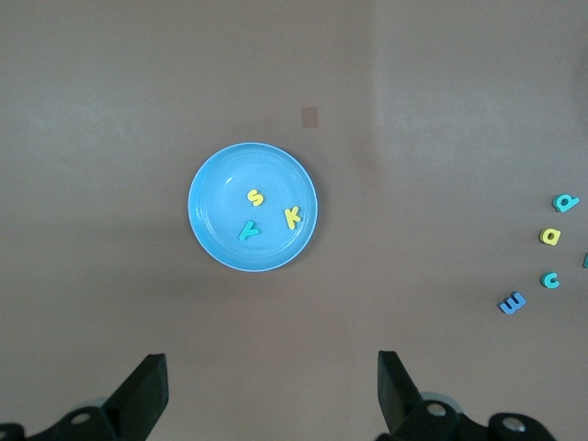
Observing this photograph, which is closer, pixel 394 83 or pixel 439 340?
pixel 394 83

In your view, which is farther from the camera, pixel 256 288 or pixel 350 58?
pixel 256 288

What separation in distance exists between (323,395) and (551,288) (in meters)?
0.415

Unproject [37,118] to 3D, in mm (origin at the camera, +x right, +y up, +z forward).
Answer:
(-407, 166, 553)

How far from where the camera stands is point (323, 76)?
1.746 ft

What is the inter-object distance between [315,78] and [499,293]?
45.0 centimetres

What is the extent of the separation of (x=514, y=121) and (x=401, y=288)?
1.011 ft

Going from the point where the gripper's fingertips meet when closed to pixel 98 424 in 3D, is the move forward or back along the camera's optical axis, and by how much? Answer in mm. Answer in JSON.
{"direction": "back", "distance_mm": 64}

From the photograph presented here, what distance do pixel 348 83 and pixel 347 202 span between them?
0.590ft

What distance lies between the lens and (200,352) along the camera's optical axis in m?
0.605

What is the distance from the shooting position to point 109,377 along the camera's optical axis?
0.617 m

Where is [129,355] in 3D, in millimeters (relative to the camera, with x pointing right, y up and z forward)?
(-289, -225, 610)

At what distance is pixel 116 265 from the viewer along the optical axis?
1.923 feet

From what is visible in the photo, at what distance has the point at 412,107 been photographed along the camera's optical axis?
21.08 inches

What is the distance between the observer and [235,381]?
0.611 metres

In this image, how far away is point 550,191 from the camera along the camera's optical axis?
21.63 inches

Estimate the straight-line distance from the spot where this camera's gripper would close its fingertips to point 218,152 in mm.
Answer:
416

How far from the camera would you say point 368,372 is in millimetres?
602

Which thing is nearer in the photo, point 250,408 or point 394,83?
point 394,83

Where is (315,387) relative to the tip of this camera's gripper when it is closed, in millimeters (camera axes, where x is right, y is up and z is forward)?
(42, -217, 444)

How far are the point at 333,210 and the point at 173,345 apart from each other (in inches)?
14.01

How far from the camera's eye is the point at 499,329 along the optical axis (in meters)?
0.585

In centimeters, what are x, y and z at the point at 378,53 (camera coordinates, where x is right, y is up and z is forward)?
(12.0, 25.3, 52.5)

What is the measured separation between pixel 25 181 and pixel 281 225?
42.0cm

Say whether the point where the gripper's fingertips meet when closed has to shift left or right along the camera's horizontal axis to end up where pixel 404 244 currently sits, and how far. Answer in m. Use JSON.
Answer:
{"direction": "right", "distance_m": 0.182}
